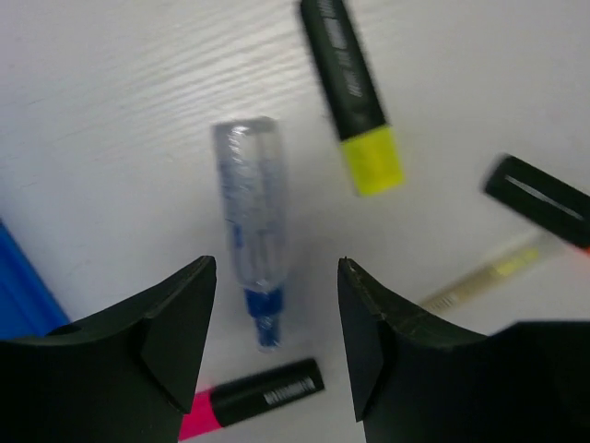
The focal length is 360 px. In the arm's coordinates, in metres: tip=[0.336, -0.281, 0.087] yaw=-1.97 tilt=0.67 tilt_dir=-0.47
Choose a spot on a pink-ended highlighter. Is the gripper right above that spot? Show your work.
Pink-ended highlighter: at (238, 401)
Going straight down, the gripper lands at: (273, 227)
Error right in the image ≈ -0.024 m
Error up in the image ≈ -0.112 m
Image right, in the arm's axes = (cos(yaw), sin(yaw)) = (cos(-1.97), sin(-1.97)) = (-0.389, -0.921)
Image up, in the arm's axes = (-sin(yaw), cos(yaw)) = (0.921, -0.389)
Move = error right × image right + error up × image up = -0.024 × (-0.389, -0.921) + (-0.112) × (0.921, -0.389) = (-0.094, 0.066) m
Goal = tip + move = (0.336, -0.281) + (-0.094, 0.066) = (0.242, -0.215) m
Distance to move = √((-0.094)² + 0.066²) = 0.115 m
Lined up (within 0.02 m)? 0.115 ≥ 0.02, so no
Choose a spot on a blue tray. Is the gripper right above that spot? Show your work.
Blue tray: at (29, 311)
Going straight down, the gripper lands at: (273, 227)
Error right in the image ≈ -0.146 m
Error up in the image ≈ -0.047 m
Image right, in the arm's axes = (cos(yaw), sin(yaw)) = (cos(-1.97), sin(-1.97)) = (-0.389, -0.921)
Image up, in the arm's axes = (-sin(yaw), cos(yaw)) = (0.921, -0.389)
Move = error right × image right + error up × image up = -0.146 × (-0.389, -0.921) + (-0.047) × (0.921, -0.389) = (0.014, 0.153) m
Goal = tip + move = (0.336, -0.281) + (0.014, 0.153) = (0.350, -0.128) m
Distance to move = √(0.014² + 0.153²) = 0.154 m
Lined up (within 0.02 m)? 0.154 ≥ 0.02, so no
